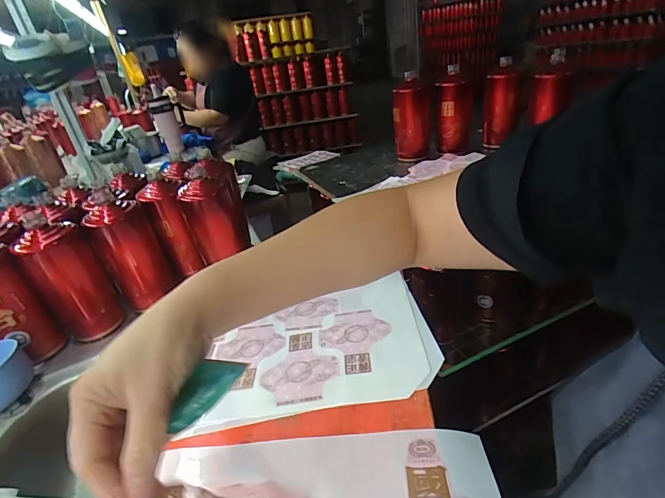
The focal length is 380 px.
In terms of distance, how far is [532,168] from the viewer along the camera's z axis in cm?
24.0

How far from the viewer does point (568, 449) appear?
269mm

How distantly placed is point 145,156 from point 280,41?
1.29 metres

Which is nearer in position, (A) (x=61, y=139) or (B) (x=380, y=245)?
(B) (x=380, y=245)

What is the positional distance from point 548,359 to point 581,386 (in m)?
0.66

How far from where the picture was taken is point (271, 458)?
35.0 cm

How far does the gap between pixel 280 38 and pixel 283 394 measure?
7.733 feet

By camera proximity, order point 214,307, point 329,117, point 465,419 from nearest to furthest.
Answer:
1. point 214,307
2. point 465,419
3. point 329,117

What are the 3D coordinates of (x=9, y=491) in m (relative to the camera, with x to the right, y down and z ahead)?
(-0.337, 0.253, 0.394)

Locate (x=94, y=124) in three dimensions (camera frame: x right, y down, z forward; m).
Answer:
(-1.286, -0.673, 2.040)

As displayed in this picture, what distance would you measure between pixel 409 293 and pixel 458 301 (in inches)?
7.26

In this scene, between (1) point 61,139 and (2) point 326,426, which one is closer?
(2) point 326,426

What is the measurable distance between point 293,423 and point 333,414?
41 millimetres

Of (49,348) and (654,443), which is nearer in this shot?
(654,443)

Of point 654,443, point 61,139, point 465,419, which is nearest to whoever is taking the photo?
point 654,443

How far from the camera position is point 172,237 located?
0.61 meters

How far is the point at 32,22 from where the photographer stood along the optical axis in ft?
6.33

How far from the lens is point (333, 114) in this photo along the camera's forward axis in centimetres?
264.6

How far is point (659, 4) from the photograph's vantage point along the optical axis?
1982 millimetres

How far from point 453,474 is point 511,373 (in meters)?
0.61

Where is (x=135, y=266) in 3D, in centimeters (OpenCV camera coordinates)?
(-30.6, 2.7, 58.7)

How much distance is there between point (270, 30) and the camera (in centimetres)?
212.0

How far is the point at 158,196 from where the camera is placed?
1.915 ft
